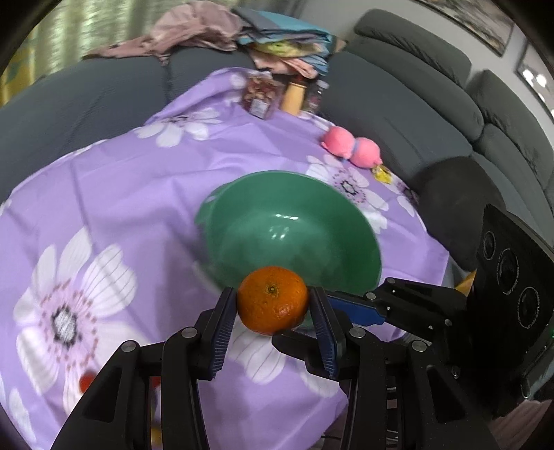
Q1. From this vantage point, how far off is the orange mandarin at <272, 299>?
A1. around 105 mm

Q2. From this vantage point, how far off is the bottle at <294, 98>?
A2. around 601 mm

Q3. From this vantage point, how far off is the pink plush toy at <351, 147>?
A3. around 517 mm

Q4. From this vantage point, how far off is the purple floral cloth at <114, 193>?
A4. around 265 mm

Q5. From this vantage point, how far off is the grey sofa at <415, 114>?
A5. around 506 mm

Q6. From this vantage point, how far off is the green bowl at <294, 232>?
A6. around 315 mm

